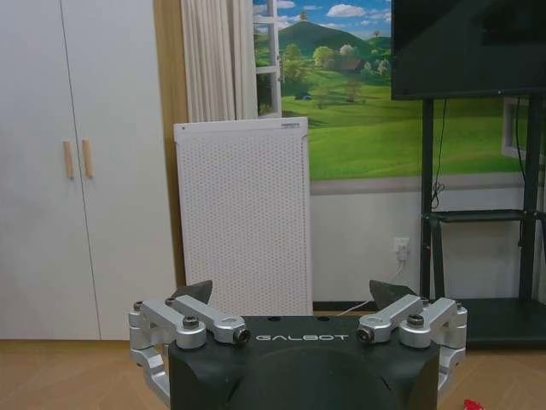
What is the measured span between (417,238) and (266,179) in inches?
39.70

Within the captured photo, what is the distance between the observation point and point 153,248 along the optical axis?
1.501 metres

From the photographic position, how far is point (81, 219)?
1.509 metres

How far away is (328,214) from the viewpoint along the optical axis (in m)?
1.902

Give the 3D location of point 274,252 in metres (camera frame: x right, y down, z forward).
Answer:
(0.001, 0.179, 1.425)

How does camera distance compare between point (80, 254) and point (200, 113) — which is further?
point (200, 113)

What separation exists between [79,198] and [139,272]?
42.5cm

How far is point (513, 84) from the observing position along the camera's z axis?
149.2 cm

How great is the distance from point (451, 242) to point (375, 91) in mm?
925

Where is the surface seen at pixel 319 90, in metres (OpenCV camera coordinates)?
(0.245, -0.646, 1.806)

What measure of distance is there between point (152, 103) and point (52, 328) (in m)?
1.178

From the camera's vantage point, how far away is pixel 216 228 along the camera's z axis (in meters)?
1.435

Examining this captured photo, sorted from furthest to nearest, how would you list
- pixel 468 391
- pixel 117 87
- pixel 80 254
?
pixel 80 254 → pixel 117 87 → pixel 468 391

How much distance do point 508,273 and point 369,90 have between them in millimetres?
1272

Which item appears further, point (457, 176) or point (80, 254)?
point (457, 176)

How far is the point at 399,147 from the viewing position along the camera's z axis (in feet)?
5.938

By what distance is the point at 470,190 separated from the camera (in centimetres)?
180.8

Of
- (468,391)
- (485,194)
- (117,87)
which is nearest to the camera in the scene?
(468,391)

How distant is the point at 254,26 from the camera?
1.789m

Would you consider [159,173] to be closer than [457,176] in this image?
Yes

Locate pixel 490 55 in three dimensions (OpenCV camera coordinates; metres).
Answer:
(0.960, -0.688, 1.477)

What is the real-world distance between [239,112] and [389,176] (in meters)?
0.877

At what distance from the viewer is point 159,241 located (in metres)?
1.493
